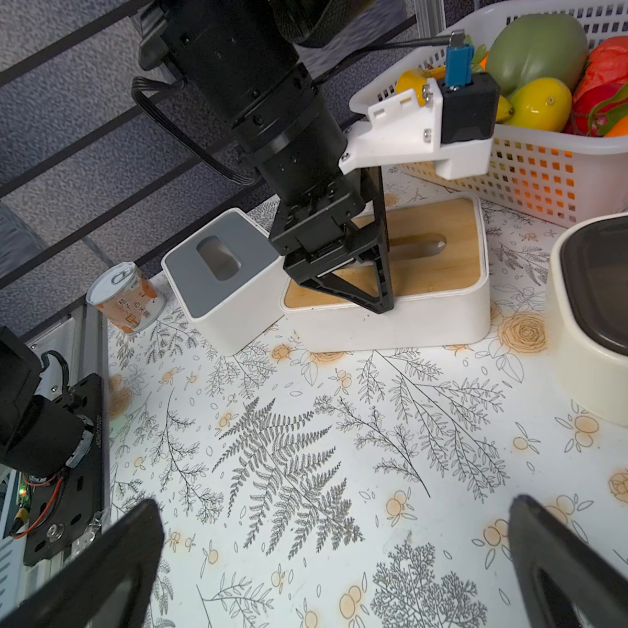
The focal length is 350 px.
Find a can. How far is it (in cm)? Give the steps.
Location: (122, 293)
Opposite edges: (102, 273), (149, 325)
Size in pixels = √((149 - 102)² + (325 - 273)²) = 70 px
Physical size ≈ 9.6 cm
Distance from the camera = focal length × physical size / size in pixels = 350 × 9.6 / 70 = 48.0 cm
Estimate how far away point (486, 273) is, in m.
0.262
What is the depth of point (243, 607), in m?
0.236
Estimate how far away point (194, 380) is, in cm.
39.3
